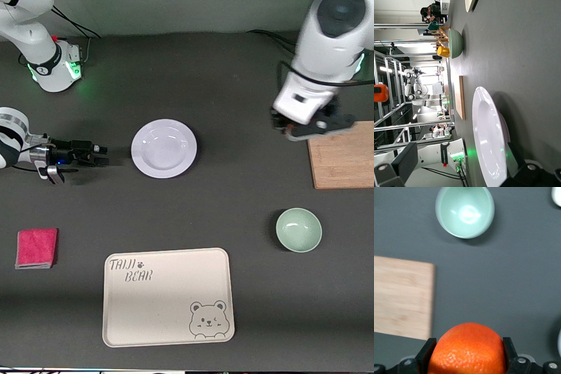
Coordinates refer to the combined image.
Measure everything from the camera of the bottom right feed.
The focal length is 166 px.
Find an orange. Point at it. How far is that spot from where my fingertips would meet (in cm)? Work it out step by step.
Where the fingertips would meet: at (470, 351), depth ≈ 16.4 cm
Orange: at (466, 360), depth ≈ 12.0 cm
Forward = object depth - fingertip depth = 12.0 - 16.4 = -4.4 cm
Right of the fingertips ≈ 0.0 cm
Down from the fingertips ≈ -1.1 cm
Total distance = sqrt(forward^2 + right^2 + down^2) = sqrt((-4.4)^2 + 0.0^2 + (-1.1)^2) = 4.5 cm
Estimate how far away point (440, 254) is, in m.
0.475
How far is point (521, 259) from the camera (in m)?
0.457
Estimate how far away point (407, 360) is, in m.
0.113
